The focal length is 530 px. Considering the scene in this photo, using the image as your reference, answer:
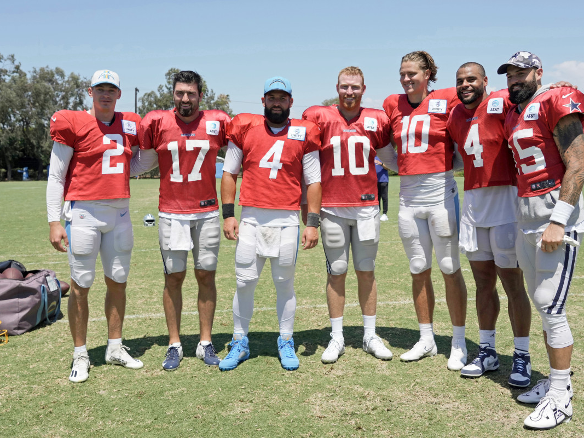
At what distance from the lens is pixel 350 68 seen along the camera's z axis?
448 centimetres

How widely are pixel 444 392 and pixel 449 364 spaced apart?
468mm

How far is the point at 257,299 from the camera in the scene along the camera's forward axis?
6268 mm

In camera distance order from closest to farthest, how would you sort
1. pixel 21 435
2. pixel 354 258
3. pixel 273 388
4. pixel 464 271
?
pixel 21 435 < pixel 273 388 < pixel 354 258 < pixel 464 271

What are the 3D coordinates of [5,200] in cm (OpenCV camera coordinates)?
(-1126, -74, 2105)

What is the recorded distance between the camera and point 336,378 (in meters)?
4.01

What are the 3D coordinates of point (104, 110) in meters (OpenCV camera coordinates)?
(-1.48, -0.85, 4.20)

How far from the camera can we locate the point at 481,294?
411 cm

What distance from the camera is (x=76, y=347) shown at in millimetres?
4210

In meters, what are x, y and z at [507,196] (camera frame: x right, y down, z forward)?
(1.58, -0.16, 3.87)

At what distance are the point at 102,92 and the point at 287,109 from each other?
146 cm

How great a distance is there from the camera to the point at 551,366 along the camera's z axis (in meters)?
3.40

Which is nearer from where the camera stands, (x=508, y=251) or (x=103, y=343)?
(x=508, y=251)

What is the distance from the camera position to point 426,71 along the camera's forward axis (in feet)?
14.4

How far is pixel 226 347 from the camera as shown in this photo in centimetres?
469

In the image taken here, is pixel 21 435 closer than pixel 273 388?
Yes

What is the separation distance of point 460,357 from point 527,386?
548 mm

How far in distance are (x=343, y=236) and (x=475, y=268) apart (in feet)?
3.58

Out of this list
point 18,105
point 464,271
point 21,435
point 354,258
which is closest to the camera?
point 21,435

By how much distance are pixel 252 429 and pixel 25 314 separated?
2.94 meters

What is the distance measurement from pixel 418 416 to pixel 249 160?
7.49 feet

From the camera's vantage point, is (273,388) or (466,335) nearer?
(273,388)

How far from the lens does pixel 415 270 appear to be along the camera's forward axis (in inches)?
173
